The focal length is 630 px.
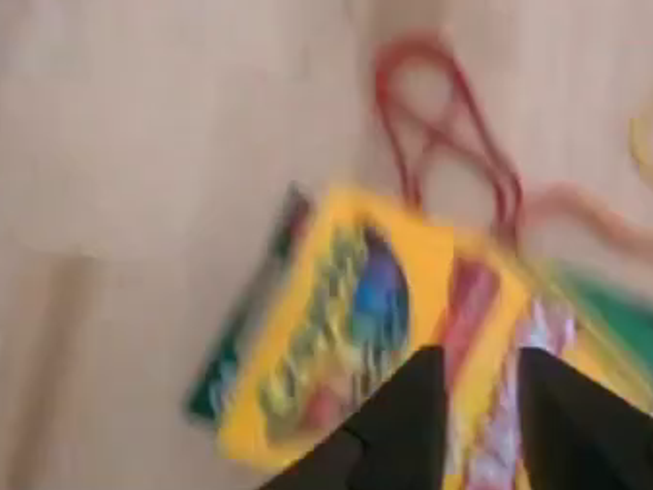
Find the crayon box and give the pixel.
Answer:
(363, 334)

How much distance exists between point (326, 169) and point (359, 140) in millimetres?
14

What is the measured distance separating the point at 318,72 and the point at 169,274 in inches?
3.00

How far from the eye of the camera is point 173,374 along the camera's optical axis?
0.185m

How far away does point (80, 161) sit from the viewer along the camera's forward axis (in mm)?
204

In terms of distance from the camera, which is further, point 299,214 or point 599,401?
point 299,214

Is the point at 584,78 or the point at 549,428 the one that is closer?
the point at 549,428

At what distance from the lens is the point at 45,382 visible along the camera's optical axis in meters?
0.189

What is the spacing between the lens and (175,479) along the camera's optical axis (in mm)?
178

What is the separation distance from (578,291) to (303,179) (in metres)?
0.088

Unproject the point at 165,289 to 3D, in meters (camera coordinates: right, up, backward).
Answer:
(-0.045, -0.013, -0.191)

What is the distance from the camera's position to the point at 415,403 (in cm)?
8.0

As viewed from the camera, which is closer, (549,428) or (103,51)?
(549,428)

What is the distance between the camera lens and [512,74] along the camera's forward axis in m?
0.193

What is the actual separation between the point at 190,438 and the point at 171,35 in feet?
0.407

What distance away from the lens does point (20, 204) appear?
0.203 m

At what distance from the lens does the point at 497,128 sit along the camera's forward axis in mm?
189

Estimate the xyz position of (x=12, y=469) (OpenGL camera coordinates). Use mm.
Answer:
(-85, -62, -185)
